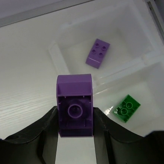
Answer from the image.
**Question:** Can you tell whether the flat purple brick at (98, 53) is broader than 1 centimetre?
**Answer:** Yes.

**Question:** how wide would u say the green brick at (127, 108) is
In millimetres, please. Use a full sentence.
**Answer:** The green brick at (127, 108) is roughly 32 millimetres across.

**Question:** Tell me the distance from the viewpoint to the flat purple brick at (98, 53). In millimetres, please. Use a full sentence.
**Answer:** The flat purple brick at (98, 53) has a depth from the camera of 313 millimetres.

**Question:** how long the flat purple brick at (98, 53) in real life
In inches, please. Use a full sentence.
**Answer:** The estimated length of the flat purple brick at (98, 53) is 2.4 inches.

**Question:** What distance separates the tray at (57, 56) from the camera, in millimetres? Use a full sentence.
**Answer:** Seen from the camera, the tray at (57, 56) lies at a depth of 293 millimetres.

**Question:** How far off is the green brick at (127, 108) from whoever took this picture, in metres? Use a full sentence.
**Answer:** The green brick at (127, 108) sits 0.290 metres from the camera.

